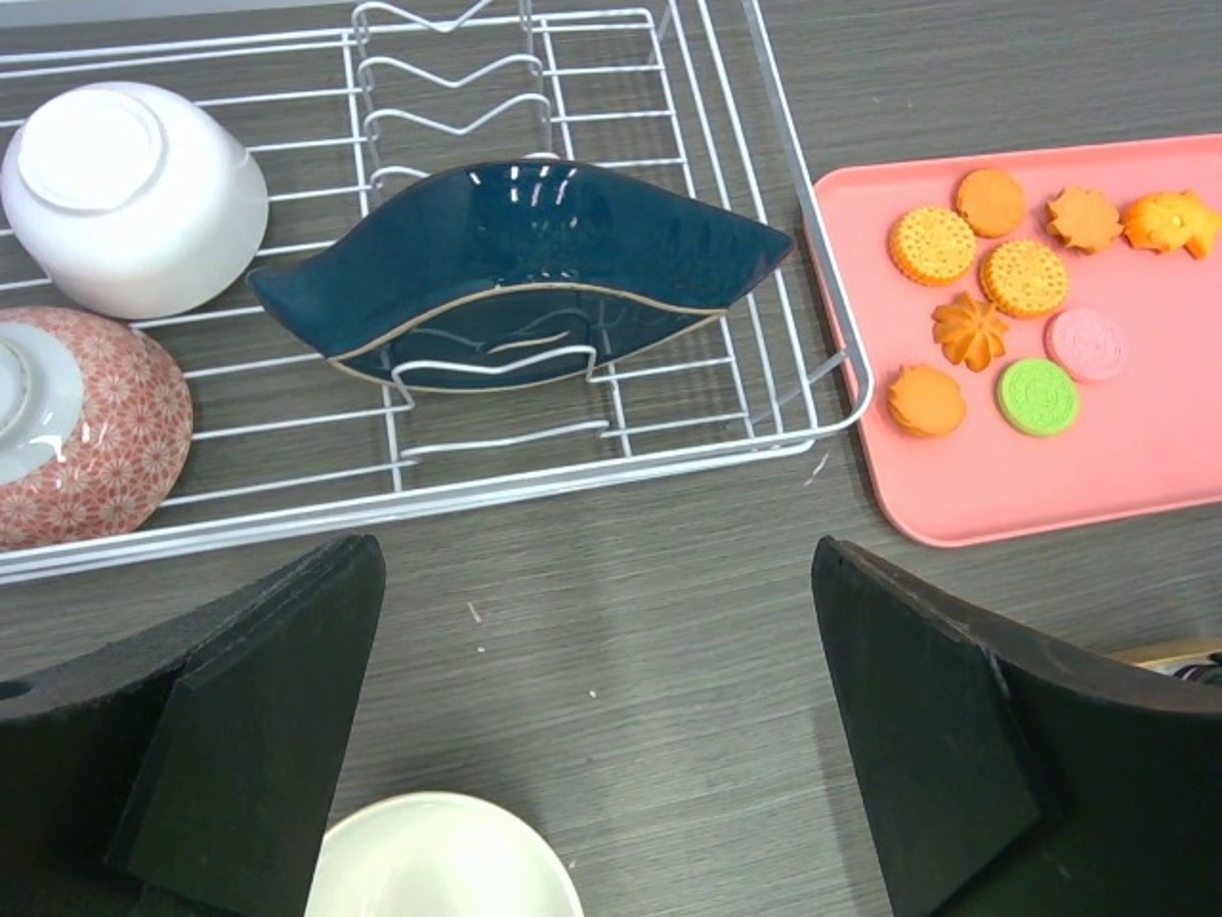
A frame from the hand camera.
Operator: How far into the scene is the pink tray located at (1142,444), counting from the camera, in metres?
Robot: Roughly 0.406 m.
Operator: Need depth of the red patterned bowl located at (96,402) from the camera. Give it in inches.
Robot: It's about 11.7 in away.
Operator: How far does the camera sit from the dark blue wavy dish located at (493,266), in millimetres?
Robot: That's 253 mm.
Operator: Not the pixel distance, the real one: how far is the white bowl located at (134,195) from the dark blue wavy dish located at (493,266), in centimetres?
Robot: It's about 17.5 cm.
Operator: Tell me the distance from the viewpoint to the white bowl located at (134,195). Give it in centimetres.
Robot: Somewhere near 30.9 cm.
